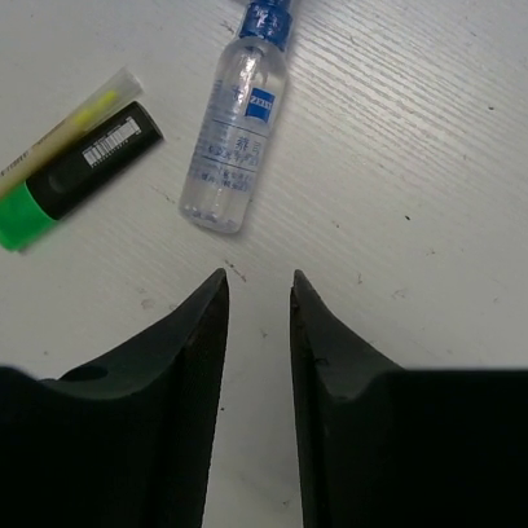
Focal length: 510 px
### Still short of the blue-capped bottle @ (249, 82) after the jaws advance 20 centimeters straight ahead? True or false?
False.

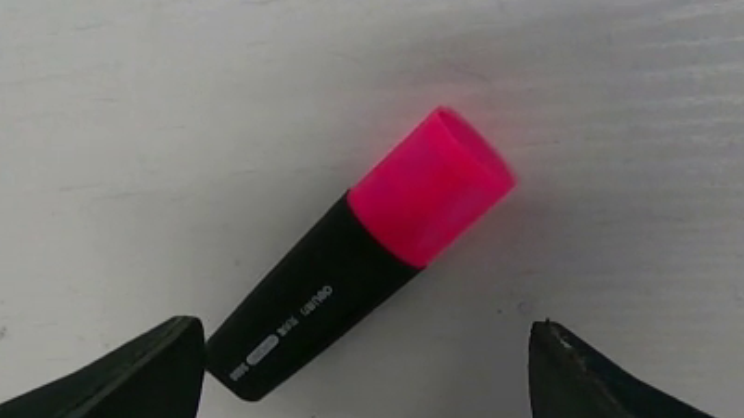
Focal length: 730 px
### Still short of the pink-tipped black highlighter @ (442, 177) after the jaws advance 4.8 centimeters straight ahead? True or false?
False.

